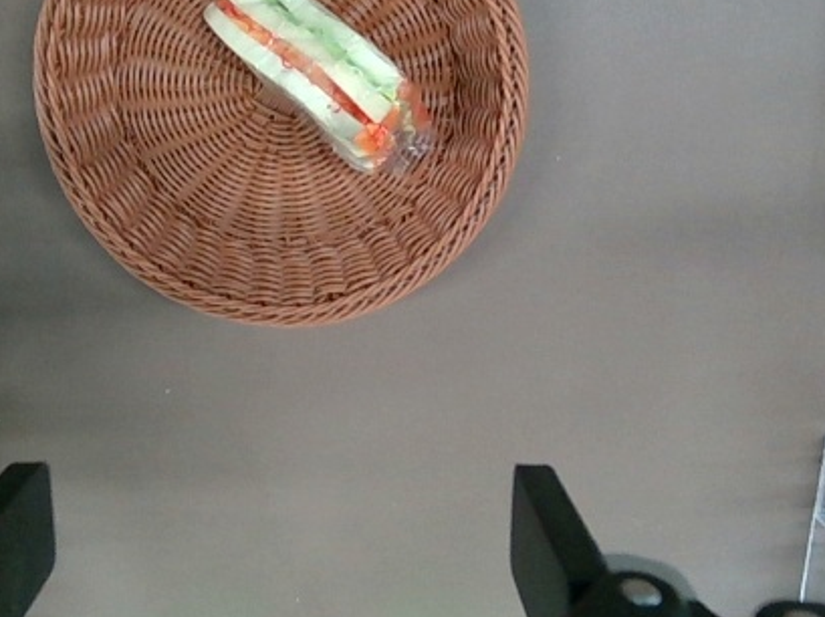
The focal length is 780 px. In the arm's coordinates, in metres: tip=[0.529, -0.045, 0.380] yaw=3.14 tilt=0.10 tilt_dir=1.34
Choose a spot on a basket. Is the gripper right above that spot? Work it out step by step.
Basket: pixel (158, 196)
Going straight down, the gripper lands at: (337, 159)
Gap right in the picture ≈ -0.120 m
Gap up in the picture ≈ -0.025 m
Picture right, in the arm's axes = (cos(yaw), sin(yaw)) = (cos(3.14), sin(3.14)) = (-1.000, 0.002)
Picture up, in the arm's axes = (-sin(yaw), cos(yaw)) = (-0.002, -1.000)
Move = gap right × picture right + gap up × picture up = -0.120 × (-1.000, 0.002) + (-0.025) × (-0.002, -1.000) = (0.120, 0.025) m
New position = tip + move = (0.529, -0.045) + (0.120, 0.025) = (0.649, -0.020) m
Length of the move = √(0.120² + 0.025²) = 0.123 m
Lined up (within 0.02 m)? 0.123 ≥ 0.02, so no
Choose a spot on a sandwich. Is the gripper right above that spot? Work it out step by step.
Sandwich: pixel (319, 67)
Going straight down, the gripper lands at: (337, 159)
Gap right in the picture ≈ -0.005 m
Gap up in the picture ≈ 0.065 m
Picture right, in the arm's axes = (cos(yaw), sin(yaw)) = (cos(3.14), sin(3.14)) = (-1.000, 0.002)
Picture up, in the arm's axes = (-sin(yaw), cos(yaw)) = (-0.002, -1.000)
Move = gap right × picture right + gap up × picture up = -0.005 × (-1.000, 0.002) + 0.065 × (-0.002, -1.000) = (0.005, -0.065) m
New position = tip + move = (0.529, -0.045) + (0.005, -0.065) = (0.534, -0.110) m
Length of the move = √(0.005² + (-0.065)²) = 0.065 m
Lined up (within 0.02 m)? 0.065 ≥ 0.02, so no
